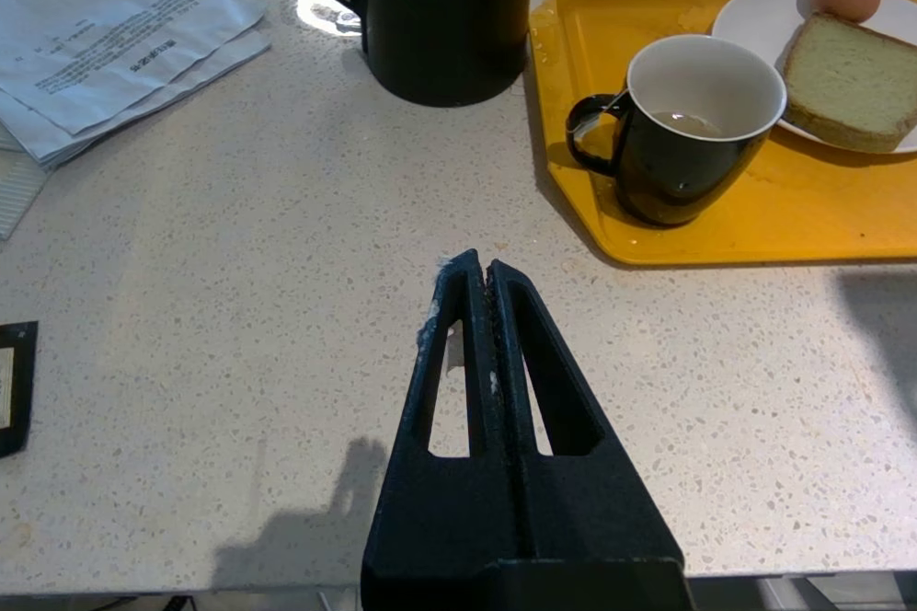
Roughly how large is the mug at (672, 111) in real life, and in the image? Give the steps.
Real size ≈ 9.2 cm
Opposite edges: (628, 67), (738, 177)
Apparent size = √((738 - 628)² + (177 - 67)²) = 156 px
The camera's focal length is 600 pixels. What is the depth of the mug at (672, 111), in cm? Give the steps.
Depth = focal length · real size / apparent size = 600 · 9.2 / 156 = 35.4 cm
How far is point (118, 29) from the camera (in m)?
0.53
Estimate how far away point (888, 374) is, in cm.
35.2
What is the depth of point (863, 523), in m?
0.31
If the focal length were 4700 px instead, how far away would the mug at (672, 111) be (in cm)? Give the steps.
Depth = focal length · real size / apparent size = 4700 · 9.2 / 156 = 277.2 cm
